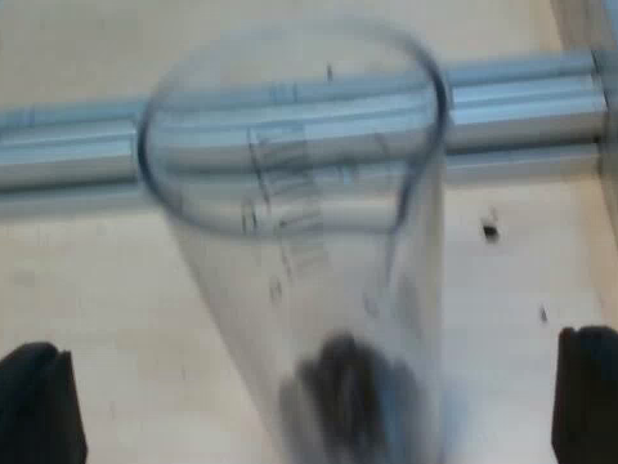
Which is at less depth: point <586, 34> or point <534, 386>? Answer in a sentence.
Point <534, 386> is closer.
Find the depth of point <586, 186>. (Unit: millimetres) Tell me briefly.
Somewhere near 255 mm.
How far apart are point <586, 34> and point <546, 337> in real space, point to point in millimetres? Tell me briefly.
Estimated: 107 mm.
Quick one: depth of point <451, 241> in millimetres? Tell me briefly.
248 mm, roughly.
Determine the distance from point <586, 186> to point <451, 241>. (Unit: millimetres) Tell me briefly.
48 mm or so.
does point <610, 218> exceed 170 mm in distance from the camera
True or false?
True.
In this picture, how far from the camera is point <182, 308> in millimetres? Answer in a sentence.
I'd say 246 mm.
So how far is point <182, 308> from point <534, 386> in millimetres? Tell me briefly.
Around 108 mm, point to point.
